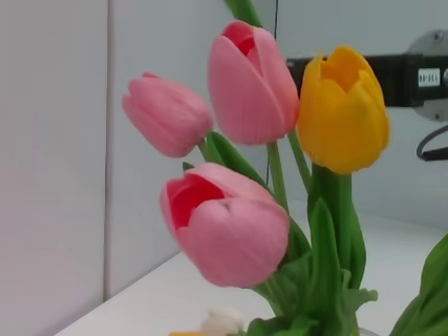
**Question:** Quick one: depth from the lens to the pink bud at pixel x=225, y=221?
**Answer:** Roughly 18.3 cm from the viewpoint.

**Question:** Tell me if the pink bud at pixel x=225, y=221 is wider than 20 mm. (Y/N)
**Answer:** Y

